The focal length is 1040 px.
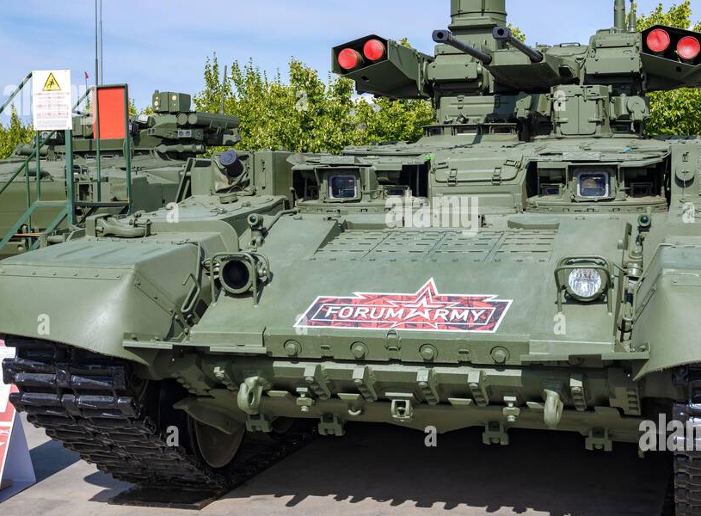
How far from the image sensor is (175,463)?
7.85m

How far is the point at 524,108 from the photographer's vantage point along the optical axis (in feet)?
35.3

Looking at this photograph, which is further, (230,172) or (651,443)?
(230,172)

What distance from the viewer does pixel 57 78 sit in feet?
37.4

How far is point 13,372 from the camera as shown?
7138 millimetres

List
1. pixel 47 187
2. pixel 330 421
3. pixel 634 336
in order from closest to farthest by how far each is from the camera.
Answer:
pixel 634 336 → pixel 330 421 → pixel 47 187

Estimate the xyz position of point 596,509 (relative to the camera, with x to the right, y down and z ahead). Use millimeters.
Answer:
(1841, 1887, 7672)

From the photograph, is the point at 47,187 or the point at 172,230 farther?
the point at 47,187

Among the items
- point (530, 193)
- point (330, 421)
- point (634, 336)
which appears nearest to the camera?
point (634, 336)

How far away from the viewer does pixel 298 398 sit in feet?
23.0

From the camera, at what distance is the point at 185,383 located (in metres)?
7.31

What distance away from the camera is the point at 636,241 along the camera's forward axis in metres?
7.34

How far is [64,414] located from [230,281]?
4.64ft

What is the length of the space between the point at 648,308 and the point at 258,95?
26018 millimetres

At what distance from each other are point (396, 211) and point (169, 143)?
1519 cm

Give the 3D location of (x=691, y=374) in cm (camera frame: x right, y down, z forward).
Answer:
(194, 67, 580)

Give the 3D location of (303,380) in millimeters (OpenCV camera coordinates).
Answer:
(-308, 805, 6869)

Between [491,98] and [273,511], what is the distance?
547 centimetres

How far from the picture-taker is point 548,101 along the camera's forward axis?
34.7 feet

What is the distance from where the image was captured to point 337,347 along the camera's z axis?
6725 mm

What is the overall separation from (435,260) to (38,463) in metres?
4.54

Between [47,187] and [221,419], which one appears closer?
[221,419]

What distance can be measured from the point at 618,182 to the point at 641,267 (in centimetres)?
145
